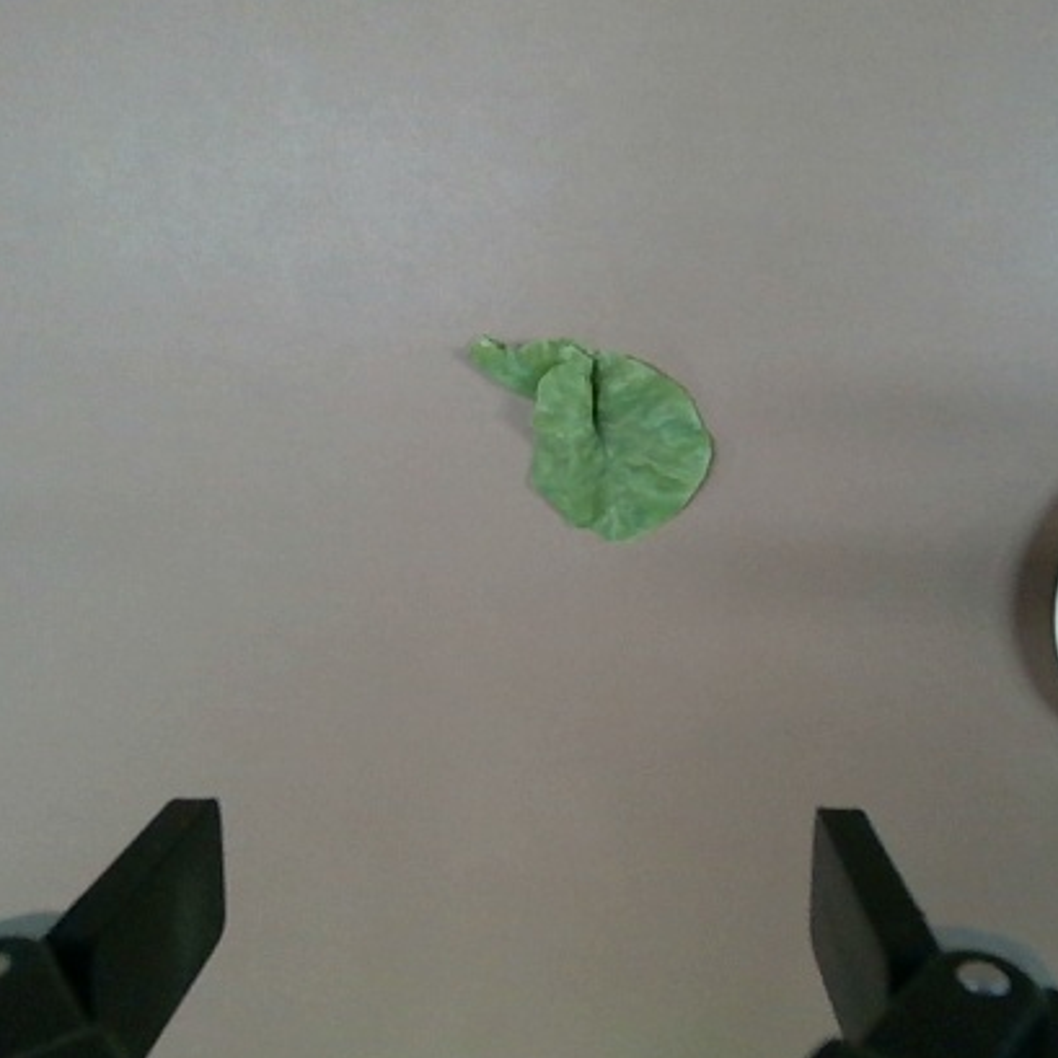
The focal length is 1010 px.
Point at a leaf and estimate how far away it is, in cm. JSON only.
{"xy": [622, 443], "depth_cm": 57.0}
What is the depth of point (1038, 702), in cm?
59.2
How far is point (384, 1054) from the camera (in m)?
0.662
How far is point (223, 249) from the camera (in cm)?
57.0
